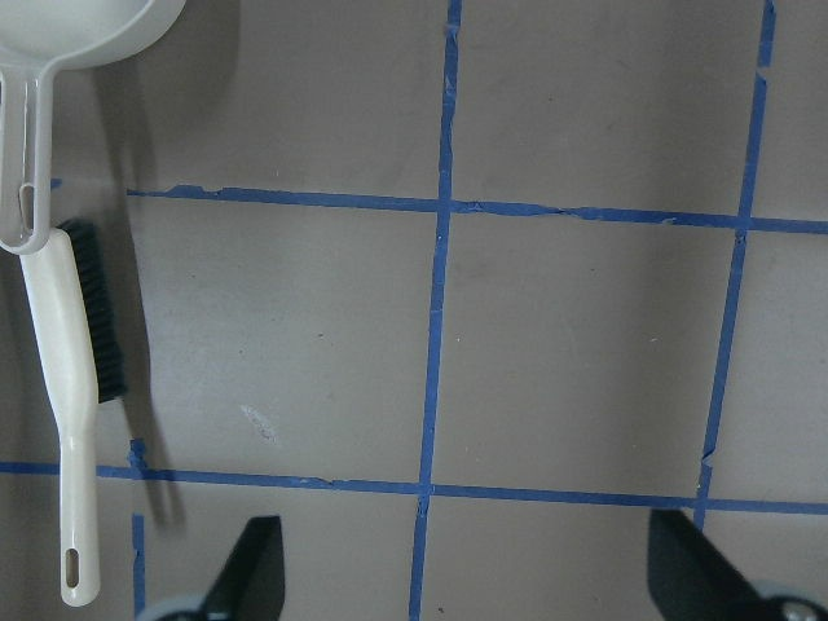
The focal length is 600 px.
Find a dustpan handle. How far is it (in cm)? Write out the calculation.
Pixel: (27, 87)
Opposite edges: (26, 67), (26, 252)
Size in pixels = 252 - 67 = 185 px
Real size ≈ 12.5 cm
Depth = focal length * real size / size in pixels = 600 * 12.5 / 185 = 40.5 cm
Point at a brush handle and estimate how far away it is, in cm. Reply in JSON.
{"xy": [49, 271], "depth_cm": 42.9}
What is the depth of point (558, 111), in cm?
46.1
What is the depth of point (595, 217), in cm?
47.4
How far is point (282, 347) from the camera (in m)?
0.494
